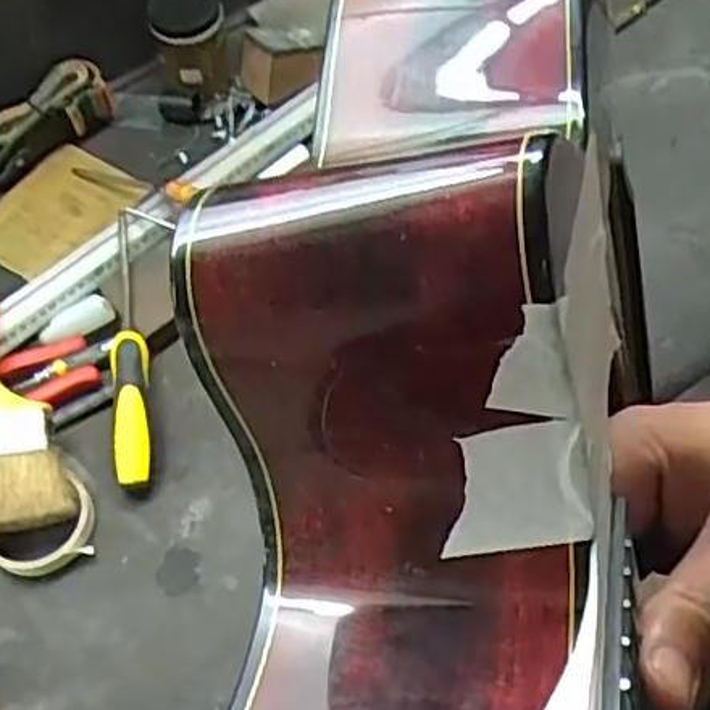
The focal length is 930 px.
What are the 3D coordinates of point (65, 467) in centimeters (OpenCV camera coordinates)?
(-22.8, 8.8, 72.7)

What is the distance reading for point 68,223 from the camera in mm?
875

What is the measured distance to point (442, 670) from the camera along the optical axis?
9.19 inches

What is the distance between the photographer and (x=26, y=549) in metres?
0.690

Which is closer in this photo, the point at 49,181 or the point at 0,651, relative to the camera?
the point at 0,651

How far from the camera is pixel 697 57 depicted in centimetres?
94.3

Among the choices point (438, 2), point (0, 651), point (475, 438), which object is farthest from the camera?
point (0, 651)

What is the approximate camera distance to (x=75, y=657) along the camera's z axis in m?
0.666

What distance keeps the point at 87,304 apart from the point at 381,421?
60.4cm

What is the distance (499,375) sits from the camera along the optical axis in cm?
22.4

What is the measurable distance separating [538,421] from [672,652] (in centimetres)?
8.3

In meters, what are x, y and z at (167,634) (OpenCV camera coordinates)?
(-0.136, 0.202, 0.665)

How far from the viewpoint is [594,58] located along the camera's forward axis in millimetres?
913

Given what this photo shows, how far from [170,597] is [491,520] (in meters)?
0.480

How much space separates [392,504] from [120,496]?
0.502 metres

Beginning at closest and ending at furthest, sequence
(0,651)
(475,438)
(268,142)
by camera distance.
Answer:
(475,438)
(0,651)
(268,142)

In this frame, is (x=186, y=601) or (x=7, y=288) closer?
(x=186, y=601)

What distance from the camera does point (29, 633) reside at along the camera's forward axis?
677 mm

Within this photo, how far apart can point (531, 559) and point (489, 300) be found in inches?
3.04

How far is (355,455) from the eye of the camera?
256 mm

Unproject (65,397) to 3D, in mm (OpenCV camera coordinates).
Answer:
(-230, 34, 735)

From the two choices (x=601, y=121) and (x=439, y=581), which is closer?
(x=439, y=581)

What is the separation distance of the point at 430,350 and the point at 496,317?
2.1 cm
